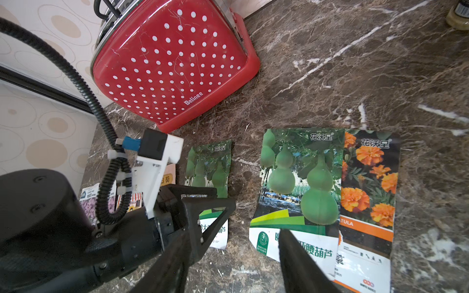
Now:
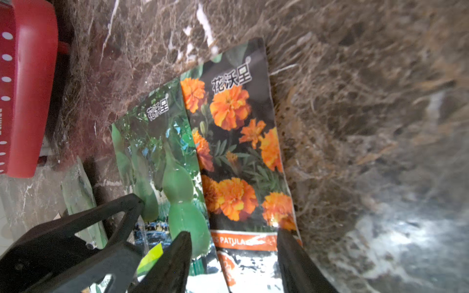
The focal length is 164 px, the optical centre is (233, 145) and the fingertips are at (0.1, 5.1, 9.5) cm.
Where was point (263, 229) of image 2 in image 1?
[368, 221]
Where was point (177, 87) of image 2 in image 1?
[342, 133]
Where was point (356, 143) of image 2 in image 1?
[437, 193]
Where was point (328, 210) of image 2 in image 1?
[413, 220]
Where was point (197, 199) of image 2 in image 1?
[334, 192]
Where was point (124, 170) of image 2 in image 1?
[267, 158]
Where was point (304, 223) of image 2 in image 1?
[396, 223]
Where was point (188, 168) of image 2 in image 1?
[333, 174]
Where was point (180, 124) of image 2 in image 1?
[337, 150]
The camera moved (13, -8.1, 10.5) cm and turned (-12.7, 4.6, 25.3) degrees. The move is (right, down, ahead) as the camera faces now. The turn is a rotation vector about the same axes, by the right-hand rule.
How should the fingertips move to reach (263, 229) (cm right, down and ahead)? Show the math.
In image 1: (368, 221)
Lens distortion: small
With the camera's turn undone = (368, 221) rotated by (12.7, -4.6, -25.3) degrees = (353, 124)
Parallax in y = 124 - 229 = -105 px
Pixels from centre = 124 - 145 = -21 px
Depth = (focal length * move down - pixels from centre * move ahead) / parallax = (164 * (-8.1) - (-21) * 10.5) / (-105) = (-1328.4 - (-220.5)) / (-105) = -1107.9 / (-105) = 10.6 cm
Right of the camera ~ 2.0 cm
Down from the camera ~ 5.0 cm
Offset = (right, down, depth) - fingertips = (2.0, 5.0, 10.6) - (0.1, 5.1, 9.5) = (1.9, -0.1, 1.1) cm
Between the fingers? maybe
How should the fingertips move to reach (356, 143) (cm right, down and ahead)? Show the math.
In image 1: (437, 193)
Lens distortion: small, but non-square pixels can throw off triangulation
Estimated depth ~ 7.5 cm
Right of the camera = (x - centre x) * depth / focal length = (356 - 233) * 7.5 / 164 = 5.6 cm
Down from the camera = (y - centre y) * depth / focal length = (143 - 145) * 7.5 / 164 = -0.1 cm
Offset = (right, down, depth) - fingertips = (5.6, -0.1, 7.5) - (0.1, 5.1, 9.5) = (5.5, -5.2, -2.0) cm
Between the fingers? no
